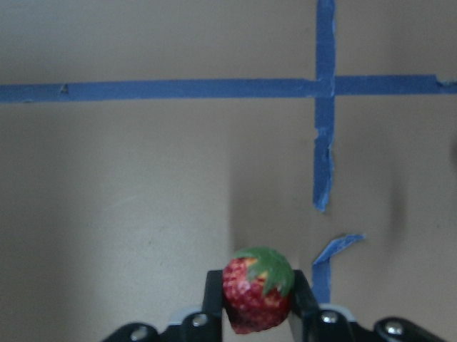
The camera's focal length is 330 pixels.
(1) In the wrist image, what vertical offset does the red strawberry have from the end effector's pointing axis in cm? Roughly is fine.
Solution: 2 cm up
